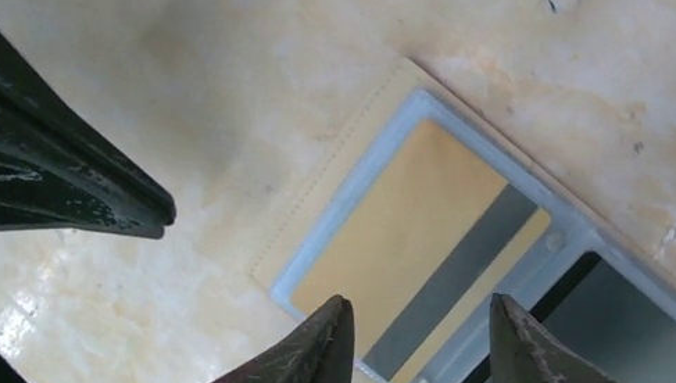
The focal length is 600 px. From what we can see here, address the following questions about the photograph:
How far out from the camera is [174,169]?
0.249 metres

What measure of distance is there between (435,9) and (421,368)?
0.125 m

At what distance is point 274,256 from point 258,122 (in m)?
0.051

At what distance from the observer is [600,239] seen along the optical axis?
18.1 cm

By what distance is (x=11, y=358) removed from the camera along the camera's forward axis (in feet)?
0.977

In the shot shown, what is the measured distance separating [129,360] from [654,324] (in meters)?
0.214

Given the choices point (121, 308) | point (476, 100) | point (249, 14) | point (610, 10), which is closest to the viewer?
point (610, 10)

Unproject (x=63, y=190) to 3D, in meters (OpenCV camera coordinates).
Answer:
(-0.077, 0.000, 0.186)

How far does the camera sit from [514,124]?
195 millimetres

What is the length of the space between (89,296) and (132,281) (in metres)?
0.024

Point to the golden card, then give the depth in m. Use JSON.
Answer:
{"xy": [404, 228], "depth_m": 0.204}

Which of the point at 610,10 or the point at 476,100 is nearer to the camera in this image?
the point at 610,10

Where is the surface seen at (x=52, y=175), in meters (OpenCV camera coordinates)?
(-0.078, -0.004, 0.182)

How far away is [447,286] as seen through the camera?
202mm

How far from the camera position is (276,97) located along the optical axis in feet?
0.747

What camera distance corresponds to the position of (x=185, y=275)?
0.255 metres

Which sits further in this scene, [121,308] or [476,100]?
[121,308]

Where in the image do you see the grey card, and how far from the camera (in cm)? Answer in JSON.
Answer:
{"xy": [621, 336], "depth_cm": 17.7}

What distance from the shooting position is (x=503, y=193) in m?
0.190
